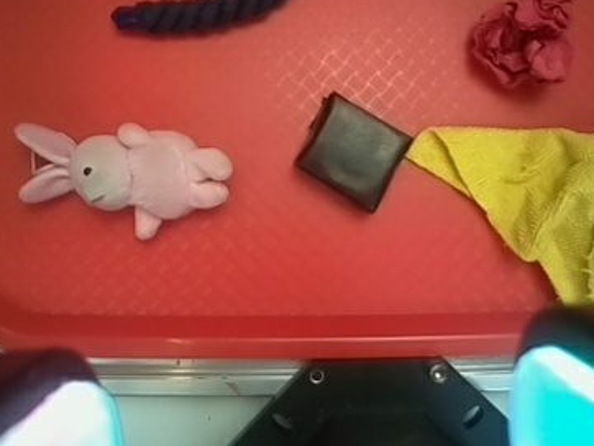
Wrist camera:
the yellow cloth at column 557, row 192 camera range:
25.7 cm.
the red crumpled ball at column 524, row 40 camera depth:
24.2 cm.
the surface at column 310, row 72 depth value:
26.5 cm.
est. distance the yellow cloth at column 557, row 192 to the small black box at column 355, row 150:
10.3 cm.
the pink bunny at column 122, row 171 to the red crumpled ball at column 524, row 40 dist:
19.5 cm.
measured depth of the red tray at column 310, row 310:
26.9 cm.
